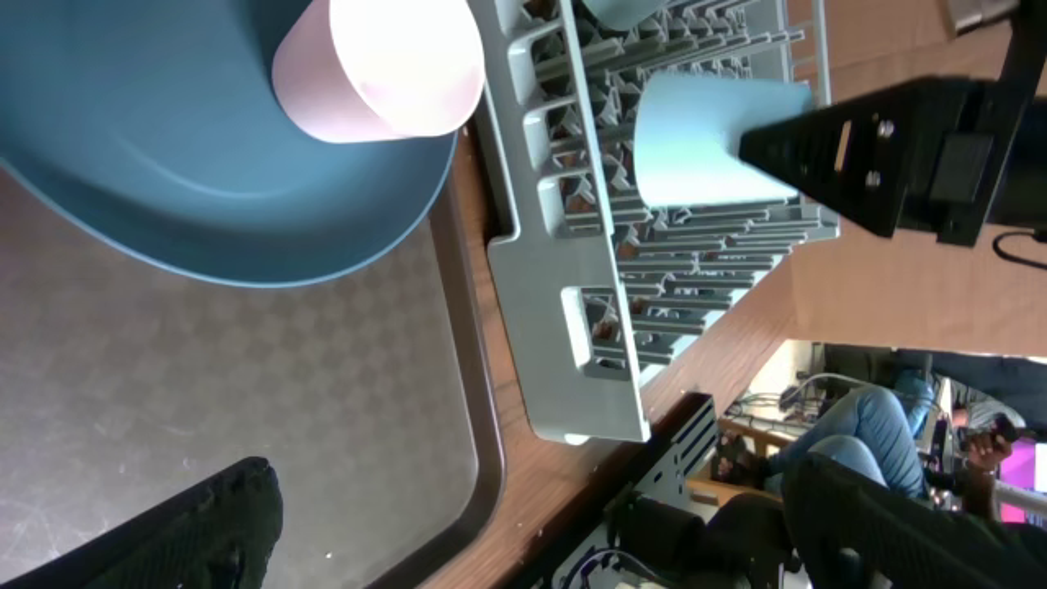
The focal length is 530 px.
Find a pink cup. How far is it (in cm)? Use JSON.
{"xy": [380, 59], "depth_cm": 21.2}
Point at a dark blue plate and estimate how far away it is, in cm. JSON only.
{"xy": [154, 144], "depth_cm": 22.7}
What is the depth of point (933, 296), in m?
0.732
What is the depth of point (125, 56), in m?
0.219
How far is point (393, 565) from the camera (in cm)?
32.3
